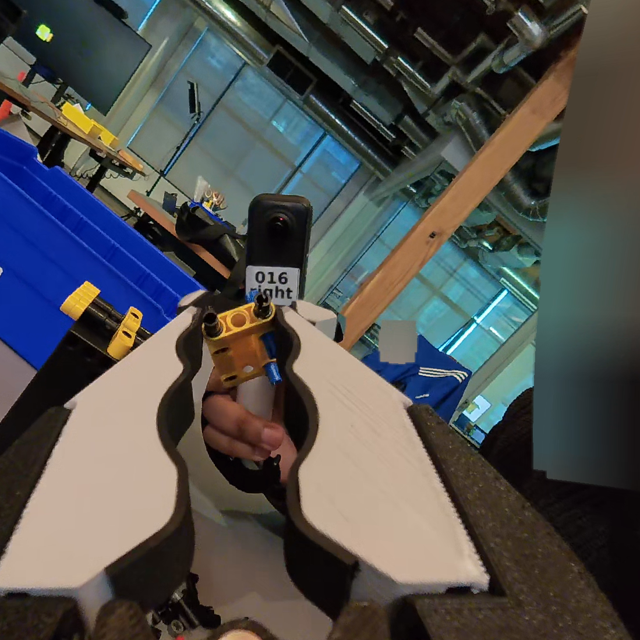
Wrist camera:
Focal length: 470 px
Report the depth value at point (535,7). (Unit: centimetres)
Roughly 303 cm from the viewpoint.
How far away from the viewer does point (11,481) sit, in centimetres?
The camera is 7 cm from point (11,481).
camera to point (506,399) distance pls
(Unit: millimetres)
That's 4755 mm.
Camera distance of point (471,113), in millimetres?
Estimated at 3926 mm.
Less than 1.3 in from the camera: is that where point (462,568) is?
nope
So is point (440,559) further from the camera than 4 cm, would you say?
yep
